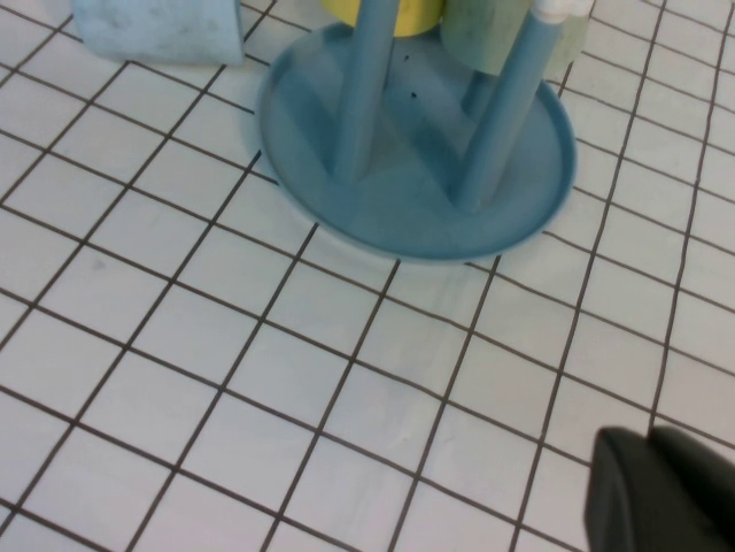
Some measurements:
- Work out how far the surface at (303, 358) is from the camera's viewpoint. Give it in mm.
= 333
- Please compute the straight-line distance between the cup stand located at (414, 196) and the surface at (303, 358). Give it in mm.
= 117
- Is the surface at (358, 411) or is the cup stand located at (414, 196) the farther one from the camera?
= cup stand located at (414, 196)
- Tell me how far into the scene the surface at (238, 21) sits, measured from the camera. Give it in mm.
= 398
- Estimate the distance that separates the surface at (301, 489) and the surface at (512, 161). Give it in mm.
= 226
- Could you estimate how far the surface at (512, 161) is from the camera? Give it in mm.
= 411
